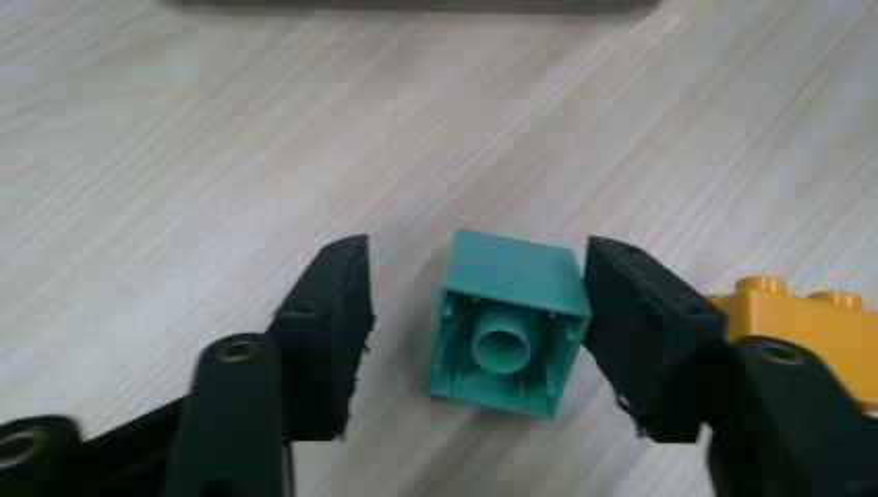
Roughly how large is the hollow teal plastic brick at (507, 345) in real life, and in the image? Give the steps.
Actual span ≈ 3.6 cm
Opposite edges: (495, 406), (528, 243)
Apparent span = √((528 − 495)² + (406 − 243)²) = 166 px
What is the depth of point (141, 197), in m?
0.13
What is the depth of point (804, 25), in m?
0.16
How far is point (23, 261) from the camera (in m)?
0.13
